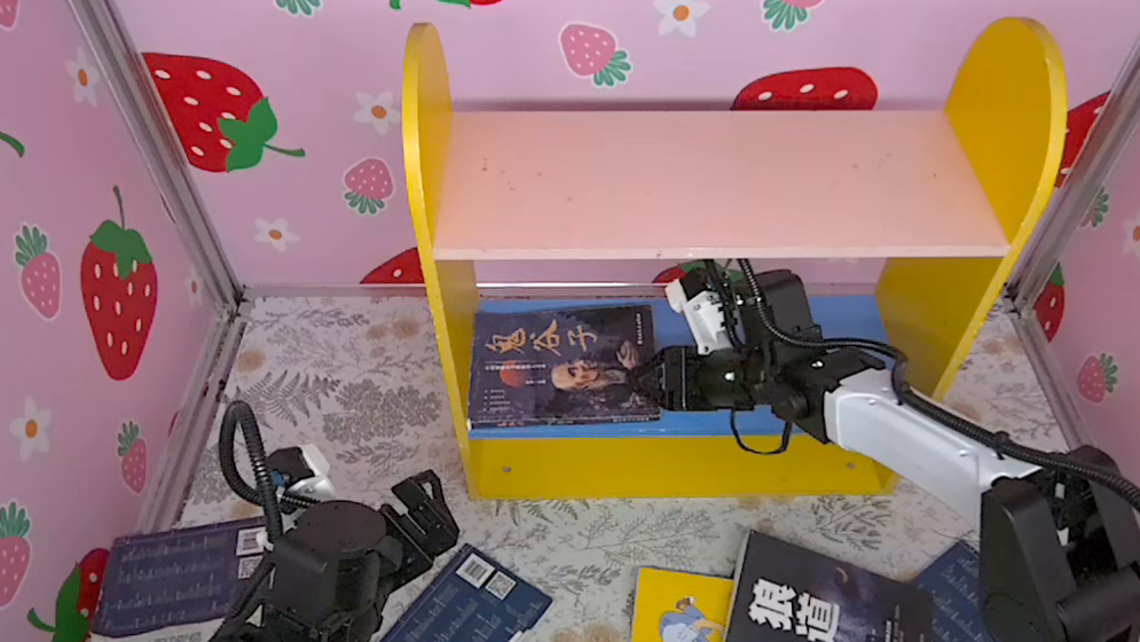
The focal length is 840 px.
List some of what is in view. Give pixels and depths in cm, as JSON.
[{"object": "navy blue book", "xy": [474, 611], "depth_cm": 91.9}]
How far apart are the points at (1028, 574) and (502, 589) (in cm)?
57.1
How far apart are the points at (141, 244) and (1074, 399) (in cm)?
126.7
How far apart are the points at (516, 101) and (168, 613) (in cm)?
71.8
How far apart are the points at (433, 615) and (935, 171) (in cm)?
68.2
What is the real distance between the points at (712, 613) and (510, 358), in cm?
35.6
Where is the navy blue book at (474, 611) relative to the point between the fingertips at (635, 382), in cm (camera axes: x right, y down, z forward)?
-17.7, 25.2, -0.9
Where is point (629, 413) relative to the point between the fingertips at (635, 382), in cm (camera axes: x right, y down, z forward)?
-0.8, 3.3, -2.7
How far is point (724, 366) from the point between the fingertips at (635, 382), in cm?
13.4
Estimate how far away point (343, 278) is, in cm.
126.8
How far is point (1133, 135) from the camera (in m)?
1.044
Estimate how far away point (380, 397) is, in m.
1.119
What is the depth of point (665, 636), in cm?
89.0
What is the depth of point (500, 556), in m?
0.976
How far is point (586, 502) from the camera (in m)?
1.019
